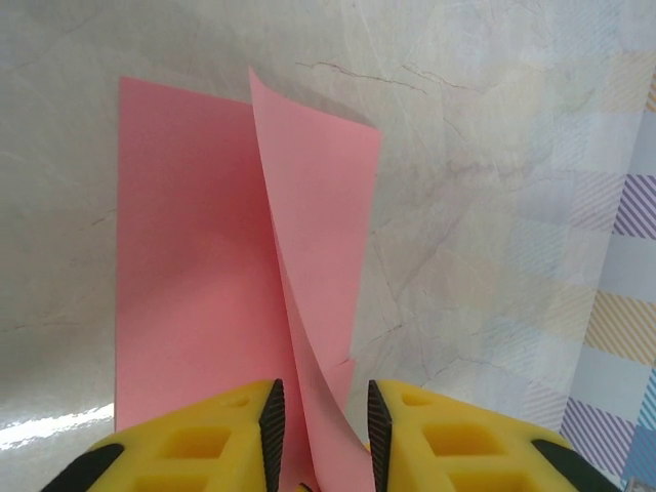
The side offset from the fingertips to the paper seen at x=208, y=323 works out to 1.4in left.
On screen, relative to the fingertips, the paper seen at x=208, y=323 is higher.
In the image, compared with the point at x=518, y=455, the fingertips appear higher.
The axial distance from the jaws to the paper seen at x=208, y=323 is 1.3in.
